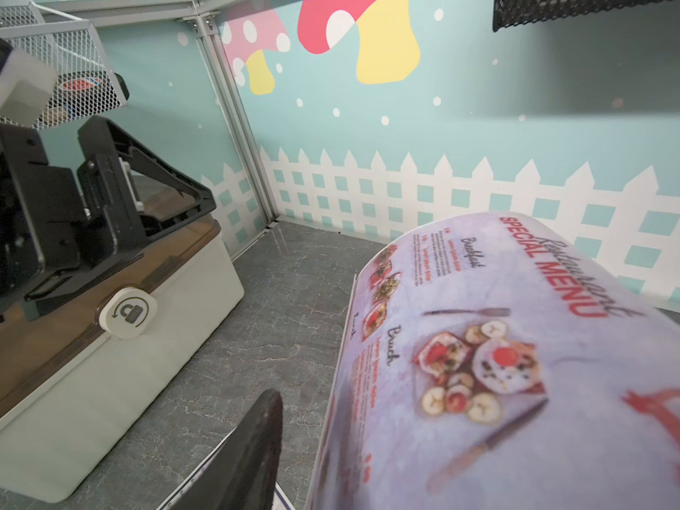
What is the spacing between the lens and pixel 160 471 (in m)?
0.335

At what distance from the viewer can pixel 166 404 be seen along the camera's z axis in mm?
398

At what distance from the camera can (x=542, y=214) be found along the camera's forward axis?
0.423m

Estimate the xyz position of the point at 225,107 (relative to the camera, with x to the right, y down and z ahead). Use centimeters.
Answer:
(-24.4, -29.4, 61.6)

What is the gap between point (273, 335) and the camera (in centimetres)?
45.0

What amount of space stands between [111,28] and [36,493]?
56.8 centimetres

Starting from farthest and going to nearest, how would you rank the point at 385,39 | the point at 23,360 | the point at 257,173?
the point at 257,173 > the point at 385,39 > the point at 23,360

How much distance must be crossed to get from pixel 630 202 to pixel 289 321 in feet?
1.619

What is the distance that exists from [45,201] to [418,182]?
0.471 m

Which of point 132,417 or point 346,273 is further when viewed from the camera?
point 346,273

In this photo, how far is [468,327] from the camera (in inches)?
3.20

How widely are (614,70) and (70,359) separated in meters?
0.641

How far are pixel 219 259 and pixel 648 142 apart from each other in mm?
575

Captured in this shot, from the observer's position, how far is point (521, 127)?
378 millimetres

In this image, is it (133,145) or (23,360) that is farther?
(23,360)

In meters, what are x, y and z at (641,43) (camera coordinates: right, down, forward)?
(0.312, -0.204, 0.282)

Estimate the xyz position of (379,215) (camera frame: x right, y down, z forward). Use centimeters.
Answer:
(8.2, -7.8, 59.3)

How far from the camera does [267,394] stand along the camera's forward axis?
0.305 feet

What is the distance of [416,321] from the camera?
9.1cm

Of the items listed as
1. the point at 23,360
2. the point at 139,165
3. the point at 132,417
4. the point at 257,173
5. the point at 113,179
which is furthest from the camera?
the point at 257,173

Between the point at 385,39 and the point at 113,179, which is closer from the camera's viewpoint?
the point at 113,179

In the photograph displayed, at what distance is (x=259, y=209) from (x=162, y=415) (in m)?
0.486

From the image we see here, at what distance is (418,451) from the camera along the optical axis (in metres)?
0.063
